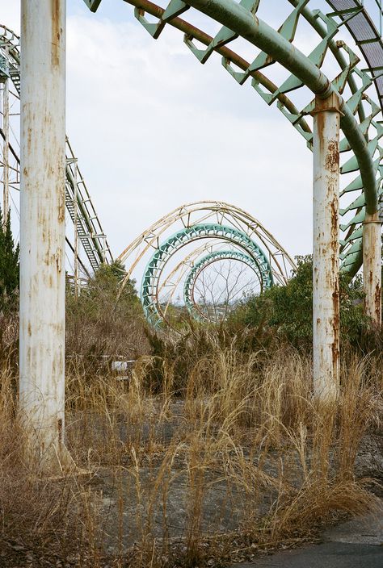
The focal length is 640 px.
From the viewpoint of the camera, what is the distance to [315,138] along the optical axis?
750 cm

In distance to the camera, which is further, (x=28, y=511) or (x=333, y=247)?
(x=333, y=247)

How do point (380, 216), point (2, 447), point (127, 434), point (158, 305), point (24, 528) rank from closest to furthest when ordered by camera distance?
point (24, 528) → point (2, 447) → point (127, 434) → point (380, 216) → point (158, 305)

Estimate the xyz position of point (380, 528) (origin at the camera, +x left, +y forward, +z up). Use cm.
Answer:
(-115, 391, -149)

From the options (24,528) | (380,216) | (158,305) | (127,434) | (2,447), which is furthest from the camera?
(158,305)

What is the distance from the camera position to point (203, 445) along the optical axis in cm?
471

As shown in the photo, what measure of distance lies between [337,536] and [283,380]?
2.78 metres

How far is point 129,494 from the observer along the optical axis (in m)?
3.97

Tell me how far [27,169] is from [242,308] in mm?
9525

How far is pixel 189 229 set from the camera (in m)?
25.6

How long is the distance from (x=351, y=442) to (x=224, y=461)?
3.88 ft

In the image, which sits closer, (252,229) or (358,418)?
(358,418)

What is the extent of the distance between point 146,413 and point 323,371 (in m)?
2.43

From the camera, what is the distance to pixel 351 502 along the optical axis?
412 centimetres

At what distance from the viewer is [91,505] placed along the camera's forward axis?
11.6 ft

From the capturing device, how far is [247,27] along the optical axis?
19.8 ft

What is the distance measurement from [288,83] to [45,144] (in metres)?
3.97

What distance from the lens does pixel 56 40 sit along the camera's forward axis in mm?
4465

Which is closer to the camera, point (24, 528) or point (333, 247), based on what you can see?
point (24, 528)

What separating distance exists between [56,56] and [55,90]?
0.24m

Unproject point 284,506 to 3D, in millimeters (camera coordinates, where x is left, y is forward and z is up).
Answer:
(-572, 3986, -1376)

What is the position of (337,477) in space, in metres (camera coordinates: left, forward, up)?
(-1.00, 4.43, -1.33)

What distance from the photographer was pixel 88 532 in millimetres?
3121
